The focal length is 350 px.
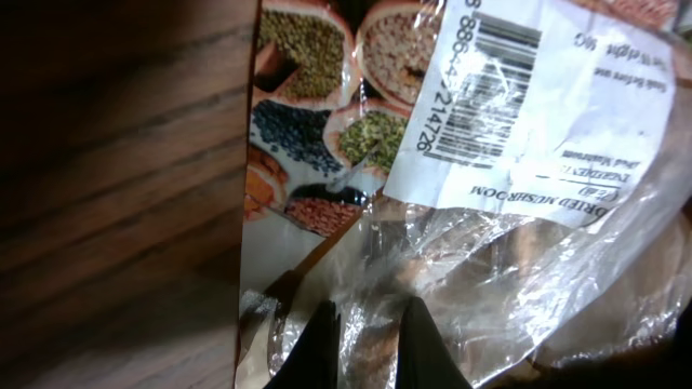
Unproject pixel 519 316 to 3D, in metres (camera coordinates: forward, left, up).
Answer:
(0.107, -0.053, -0.037)

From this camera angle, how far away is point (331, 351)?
0.239 ft

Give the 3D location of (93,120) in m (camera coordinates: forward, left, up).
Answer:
(0.046, 0.033, 0.010)

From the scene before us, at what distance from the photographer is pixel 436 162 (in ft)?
0.24

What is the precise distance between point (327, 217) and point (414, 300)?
35mm

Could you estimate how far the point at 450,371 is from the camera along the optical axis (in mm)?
62

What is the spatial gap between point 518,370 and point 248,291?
3.66 inches

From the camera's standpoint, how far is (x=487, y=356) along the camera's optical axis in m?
0.11

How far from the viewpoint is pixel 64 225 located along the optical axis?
5.0 cm

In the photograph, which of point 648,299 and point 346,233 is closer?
point 346,233

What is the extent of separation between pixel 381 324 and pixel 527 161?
0.06 meters

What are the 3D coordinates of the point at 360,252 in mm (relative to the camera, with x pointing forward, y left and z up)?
(83, -3, -13)

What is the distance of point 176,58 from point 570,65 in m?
0.07

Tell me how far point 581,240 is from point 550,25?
0.209 feet

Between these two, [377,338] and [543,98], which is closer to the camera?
[543,98]

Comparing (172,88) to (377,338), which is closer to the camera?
(172,88)

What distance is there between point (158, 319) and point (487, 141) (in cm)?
7.4

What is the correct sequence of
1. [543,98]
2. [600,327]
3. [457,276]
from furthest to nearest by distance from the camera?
[600,327]
[457,276]
[543,98]

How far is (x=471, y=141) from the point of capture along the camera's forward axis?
7.2cm

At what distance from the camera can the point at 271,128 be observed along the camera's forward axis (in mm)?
60

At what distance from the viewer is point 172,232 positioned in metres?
0.06

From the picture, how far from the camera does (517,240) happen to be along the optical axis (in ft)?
0.31

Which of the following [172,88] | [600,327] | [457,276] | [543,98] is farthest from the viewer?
[600,327]
